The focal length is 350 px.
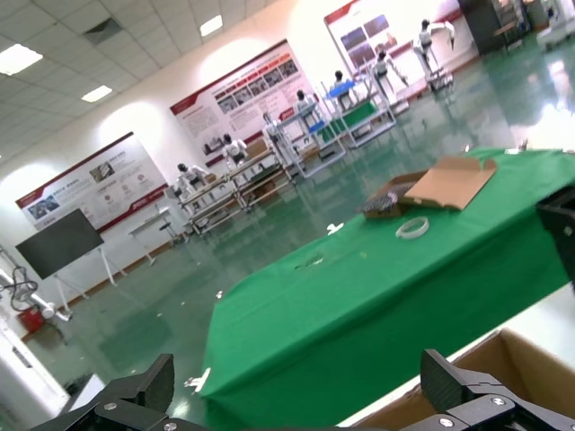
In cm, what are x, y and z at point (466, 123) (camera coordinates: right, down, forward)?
(221.0, -110.3, 425.9)

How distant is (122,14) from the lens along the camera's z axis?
15.440 feet

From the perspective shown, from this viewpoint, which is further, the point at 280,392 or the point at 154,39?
the point at 154,39

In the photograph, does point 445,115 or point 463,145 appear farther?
point 445,115

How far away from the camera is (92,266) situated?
6.77 m

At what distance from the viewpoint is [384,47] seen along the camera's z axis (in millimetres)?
6840

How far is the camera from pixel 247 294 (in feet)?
4.11

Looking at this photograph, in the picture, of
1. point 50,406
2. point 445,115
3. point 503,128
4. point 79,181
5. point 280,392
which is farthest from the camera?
point 79,181

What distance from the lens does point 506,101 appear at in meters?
4.18

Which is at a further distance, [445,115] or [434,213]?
[445,115]

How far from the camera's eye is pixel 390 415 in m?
0.34

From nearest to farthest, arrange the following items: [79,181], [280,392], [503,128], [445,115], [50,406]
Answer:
[280,392]
[50,406]
[503,128]
[445,115]
[79,181]

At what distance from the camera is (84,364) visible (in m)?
3.72

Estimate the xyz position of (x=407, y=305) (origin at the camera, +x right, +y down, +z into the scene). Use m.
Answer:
(0.289, 0.217, 0.831)

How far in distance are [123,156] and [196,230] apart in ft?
6.65

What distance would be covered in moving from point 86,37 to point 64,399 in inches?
178.24

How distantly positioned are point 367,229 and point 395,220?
107 millimetres

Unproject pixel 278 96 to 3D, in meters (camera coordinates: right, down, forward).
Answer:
(-0.123, -2.363, 7.082)

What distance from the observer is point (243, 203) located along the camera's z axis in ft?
21.69

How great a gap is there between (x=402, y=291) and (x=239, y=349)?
453 mm

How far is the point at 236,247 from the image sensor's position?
4867mm

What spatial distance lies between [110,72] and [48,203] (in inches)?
107.48

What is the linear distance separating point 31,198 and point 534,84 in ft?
27.14
